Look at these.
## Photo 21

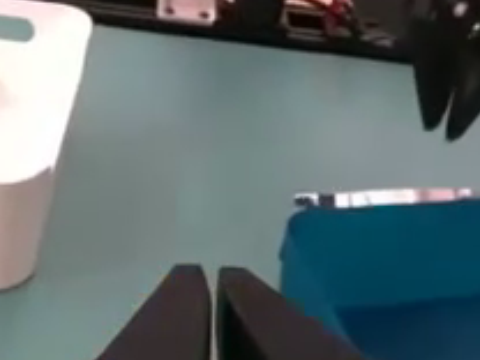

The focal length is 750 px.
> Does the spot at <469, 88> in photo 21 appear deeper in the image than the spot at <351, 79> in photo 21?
No.
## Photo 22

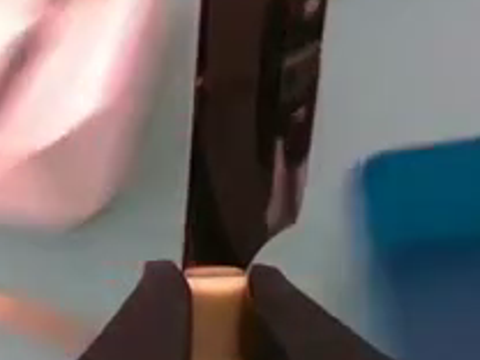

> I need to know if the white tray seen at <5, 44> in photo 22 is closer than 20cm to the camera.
No.
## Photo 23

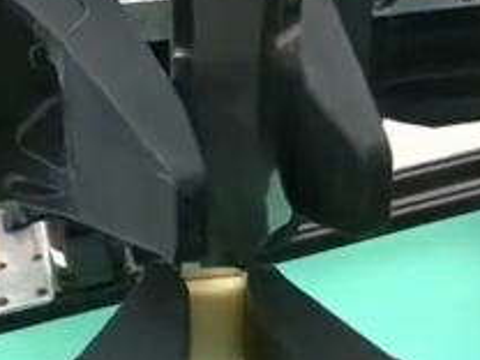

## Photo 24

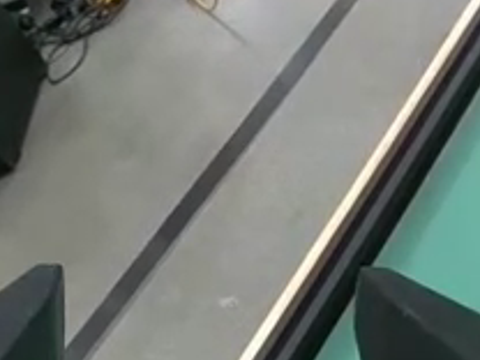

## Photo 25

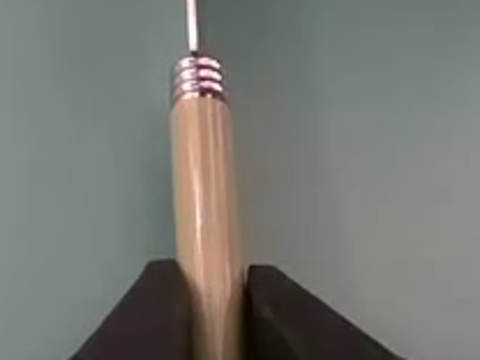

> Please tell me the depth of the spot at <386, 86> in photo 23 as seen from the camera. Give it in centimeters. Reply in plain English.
17.7cm or so.
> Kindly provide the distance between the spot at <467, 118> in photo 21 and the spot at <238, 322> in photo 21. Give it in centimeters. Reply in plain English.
About 39.2cm.
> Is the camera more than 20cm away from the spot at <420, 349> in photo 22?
Yes.
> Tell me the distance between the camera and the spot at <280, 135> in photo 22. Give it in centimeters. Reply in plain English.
Close to 10.0cm.
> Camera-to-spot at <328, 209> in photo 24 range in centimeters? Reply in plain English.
Estimated at 167.5cm.
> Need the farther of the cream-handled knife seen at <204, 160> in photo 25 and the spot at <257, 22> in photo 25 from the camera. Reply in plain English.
The spot at <257, 22> in photo 25 is the more distant one.
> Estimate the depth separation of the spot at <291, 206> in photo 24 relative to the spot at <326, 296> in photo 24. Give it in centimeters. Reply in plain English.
Roughly 133.1cm.
